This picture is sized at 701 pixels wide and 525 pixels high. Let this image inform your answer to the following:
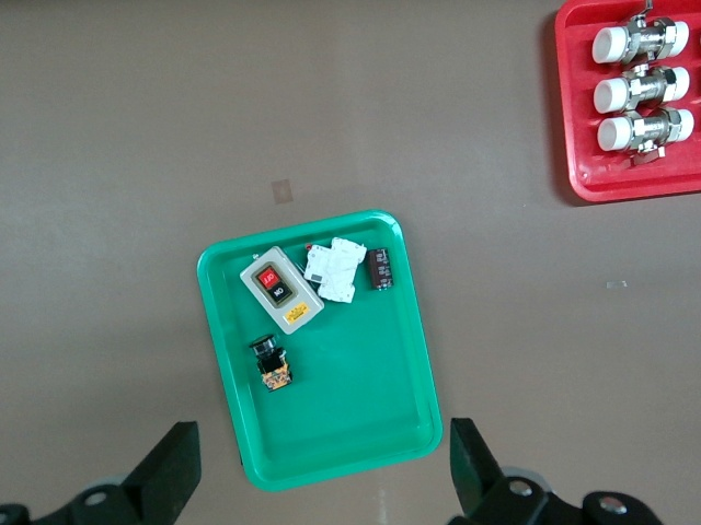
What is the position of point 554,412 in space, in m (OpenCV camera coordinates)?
(0.281, 0.205, 0.590)

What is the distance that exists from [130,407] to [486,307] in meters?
0.496

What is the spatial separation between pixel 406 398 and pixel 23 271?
0.529m

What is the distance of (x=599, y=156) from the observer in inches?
22.47

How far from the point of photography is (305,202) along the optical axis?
21.91 inches

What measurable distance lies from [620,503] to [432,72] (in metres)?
0.556

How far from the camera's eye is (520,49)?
0.558 m

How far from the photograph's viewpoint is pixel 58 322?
21.67 inches

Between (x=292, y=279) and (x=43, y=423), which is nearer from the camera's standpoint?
(x=292, y=279)

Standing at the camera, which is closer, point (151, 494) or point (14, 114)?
point (151, 494)

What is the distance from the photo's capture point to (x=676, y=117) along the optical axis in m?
0.528

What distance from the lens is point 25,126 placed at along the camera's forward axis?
534mm

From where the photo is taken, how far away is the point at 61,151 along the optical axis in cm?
53.8

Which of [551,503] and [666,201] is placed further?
[666,201]

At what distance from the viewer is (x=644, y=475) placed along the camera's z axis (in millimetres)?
602

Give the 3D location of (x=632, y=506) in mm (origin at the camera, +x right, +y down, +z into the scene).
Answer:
(61, 53, 93)

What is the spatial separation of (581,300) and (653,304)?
0.346 ft

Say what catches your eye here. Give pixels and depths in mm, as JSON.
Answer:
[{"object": "green tray", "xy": [360, 439], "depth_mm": 575}]
